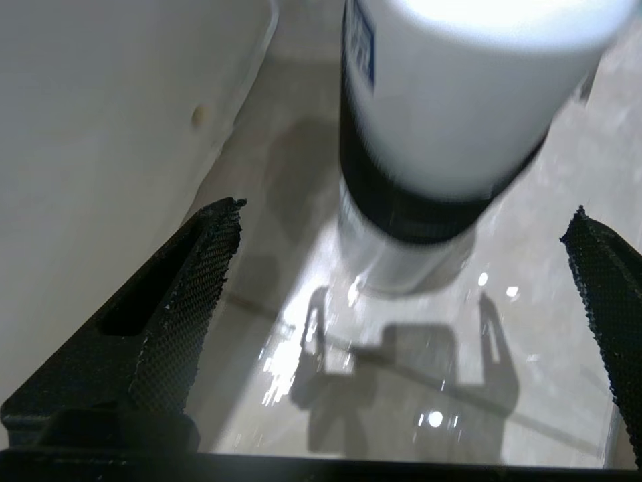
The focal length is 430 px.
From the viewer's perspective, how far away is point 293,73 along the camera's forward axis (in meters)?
0.320

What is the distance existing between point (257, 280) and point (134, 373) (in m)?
0.214

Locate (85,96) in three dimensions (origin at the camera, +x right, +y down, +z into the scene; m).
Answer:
(-0.098, -0.061, 0.190)

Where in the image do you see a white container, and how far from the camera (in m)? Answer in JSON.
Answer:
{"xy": [461, 101], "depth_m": 0.091}

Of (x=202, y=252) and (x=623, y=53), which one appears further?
(x=623, y=53)

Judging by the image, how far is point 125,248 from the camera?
25.5cm

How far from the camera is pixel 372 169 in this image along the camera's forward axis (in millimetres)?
129

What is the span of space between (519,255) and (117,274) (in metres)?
0.256

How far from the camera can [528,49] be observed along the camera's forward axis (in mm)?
76

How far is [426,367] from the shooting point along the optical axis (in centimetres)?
26.9

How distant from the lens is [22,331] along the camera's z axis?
0.205 m

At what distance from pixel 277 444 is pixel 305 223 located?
0.451 ft

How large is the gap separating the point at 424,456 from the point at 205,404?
13.6cm

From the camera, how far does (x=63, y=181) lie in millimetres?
196

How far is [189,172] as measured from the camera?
0.943ft

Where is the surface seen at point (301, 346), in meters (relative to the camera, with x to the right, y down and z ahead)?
(-0.012, 0.066, 0.273)

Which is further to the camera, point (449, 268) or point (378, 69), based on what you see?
point (449, 268)

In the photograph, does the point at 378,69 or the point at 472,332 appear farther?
the point at 472,332
